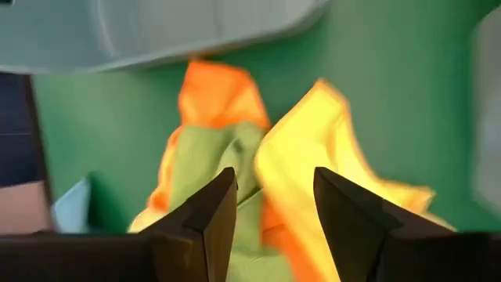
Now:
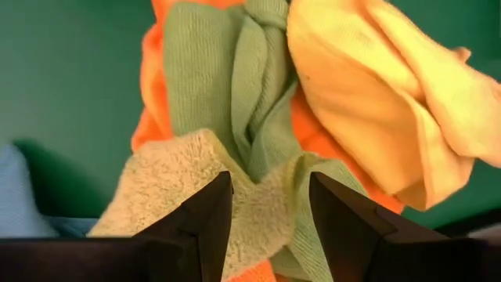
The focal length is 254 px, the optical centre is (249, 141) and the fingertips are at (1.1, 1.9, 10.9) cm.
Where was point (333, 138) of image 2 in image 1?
[290, 234]
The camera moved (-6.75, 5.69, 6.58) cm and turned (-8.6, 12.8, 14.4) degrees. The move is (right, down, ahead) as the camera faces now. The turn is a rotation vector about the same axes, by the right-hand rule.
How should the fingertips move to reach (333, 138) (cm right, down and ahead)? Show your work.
In image 1: (290, 234)
Lens distortion: small
Corrected for the turn = (290, 234) rotated by (8.6, -12.8, -14.4) degrees = (249, 186)
Shift in x = 249 - 333 = -84 px
Pixels from centre = 249 - 249 = 0 px
Depth = (focal length * move right - pixels from centre * move ahead) / shift = (254 * (-6.75) - 0 * 6.58) / (-84) = (-1714.5 - 0) / (-84) = -1714.5 / (-84) = 20.4 cm
Right of the camera = (x - centre x) * depth / focal length = (333 - 249) * 20.4 / 254 = 6.7 cm
Down from the camera = (y - centre y) * depth / focal length = (138 - 141) * 20.4 / 254 = -0.2 cm
Offset = (right, down, depth) - fingertips = (6.7, -0.2, 20.4) - (1.1, 1.9, 10.9) = (5.6, -2.1, 9.5) cm
Between the fingers? no
